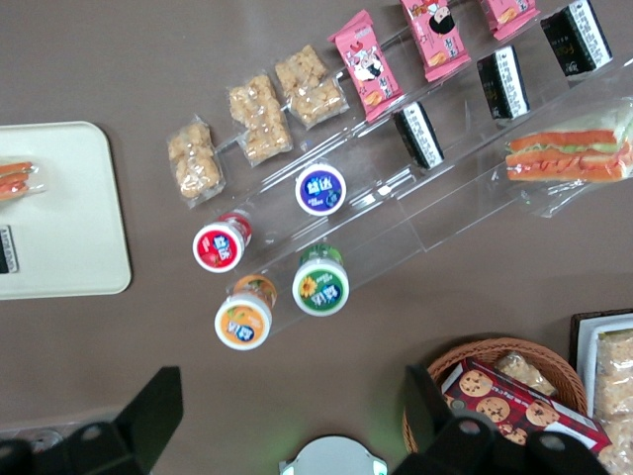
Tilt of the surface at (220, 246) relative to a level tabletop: 3°
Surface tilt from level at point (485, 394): 18°
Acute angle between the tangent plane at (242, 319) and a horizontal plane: 1°
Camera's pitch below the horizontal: 77°
